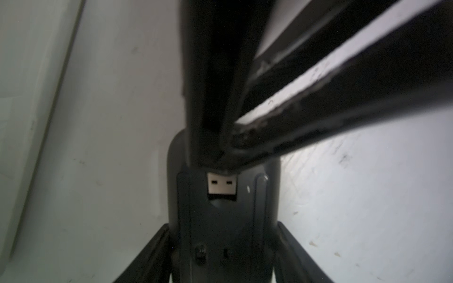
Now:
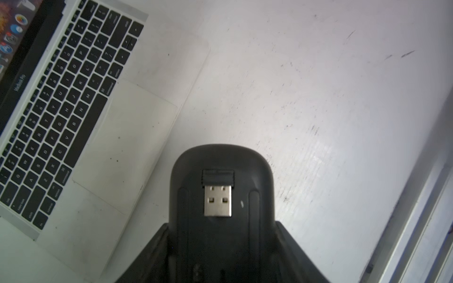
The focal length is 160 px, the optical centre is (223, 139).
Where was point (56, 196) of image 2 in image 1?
out of view
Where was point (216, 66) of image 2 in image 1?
out of view
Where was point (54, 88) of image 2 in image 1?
out of view
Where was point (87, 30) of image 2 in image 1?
out of view
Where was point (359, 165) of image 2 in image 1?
out of view
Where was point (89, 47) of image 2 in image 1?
out of view
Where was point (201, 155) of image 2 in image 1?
moved
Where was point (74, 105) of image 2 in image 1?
out of view
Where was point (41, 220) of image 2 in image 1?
out of view
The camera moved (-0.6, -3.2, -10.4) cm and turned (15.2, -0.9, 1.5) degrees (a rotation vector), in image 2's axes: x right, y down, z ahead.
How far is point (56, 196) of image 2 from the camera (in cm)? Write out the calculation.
In image 1: out of view, so can't triangulate
Depth: about 20.1 cm
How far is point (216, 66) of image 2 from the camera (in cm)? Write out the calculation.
In image 1: out of view, so can't triangulate
Depth: about 19.9 cm
